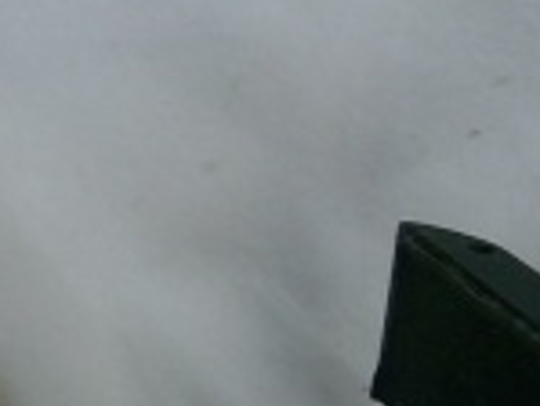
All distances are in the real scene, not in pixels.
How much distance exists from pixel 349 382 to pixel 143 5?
0.087m

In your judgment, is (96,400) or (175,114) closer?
(96,400)

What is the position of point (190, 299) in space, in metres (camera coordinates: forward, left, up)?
(0.131, 0.013, -0.016)

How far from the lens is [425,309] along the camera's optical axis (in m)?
0.093

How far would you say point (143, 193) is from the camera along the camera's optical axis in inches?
5.50

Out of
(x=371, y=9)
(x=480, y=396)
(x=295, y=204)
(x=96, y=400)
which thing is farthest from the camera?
(x=371, y=9)

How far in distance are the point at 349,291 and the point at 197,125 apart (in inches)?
1.63

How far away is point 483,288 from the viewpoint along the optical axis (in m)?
0.086

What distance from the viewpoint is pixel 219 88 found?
15.5cm

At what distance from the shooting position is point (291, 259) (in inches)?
5.43

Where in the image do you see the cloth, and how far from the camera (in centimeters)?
[132,74], 15.4 centimeters

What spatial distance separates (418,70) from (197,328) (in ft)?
0.232

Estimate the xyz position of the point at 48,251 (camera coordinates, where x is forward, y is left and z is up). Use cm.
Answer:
(13.1, 3.8, -0.8)

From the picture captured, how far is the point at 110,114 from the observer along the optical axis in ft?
0.485

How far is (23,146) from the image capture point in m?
0.141

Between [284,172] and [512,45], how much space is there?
61mm

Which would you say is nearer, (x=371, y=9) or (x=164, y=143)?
(x=164, y=143)

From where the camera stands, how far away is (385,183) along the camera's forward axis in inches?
5.88
